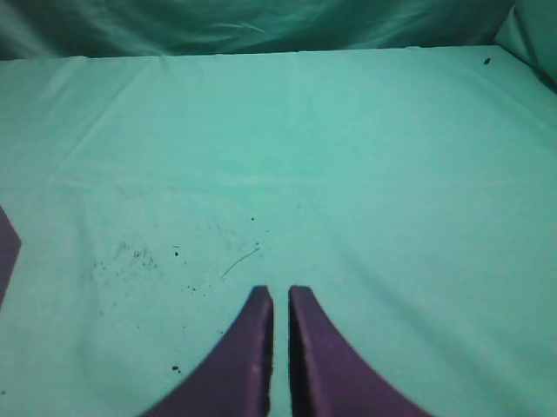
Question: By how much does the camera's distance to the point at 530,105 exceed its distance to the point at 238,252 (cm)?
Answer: 15cm

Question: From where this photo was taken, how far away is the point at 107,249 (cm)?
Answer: 34cm

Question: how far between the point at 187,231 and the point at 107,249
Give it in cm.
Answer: 6cm

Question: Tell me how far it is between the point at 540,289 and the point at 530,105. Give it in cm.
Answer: 27cm

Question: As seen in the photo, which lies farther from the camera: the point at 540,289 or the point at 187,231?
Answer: the point at 187,231

